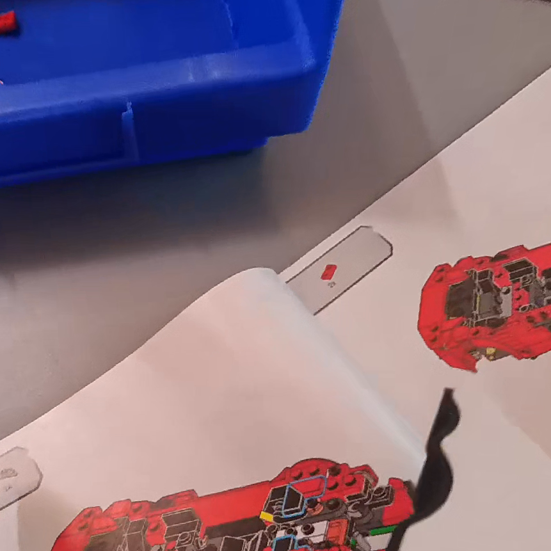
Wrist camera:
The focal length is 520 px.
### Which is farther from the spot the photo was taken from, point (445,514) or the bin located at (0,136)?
the bin located at (0,136)

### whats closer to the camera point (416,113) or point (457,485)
point (457,485)

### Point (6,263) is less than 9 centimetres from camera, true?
nope

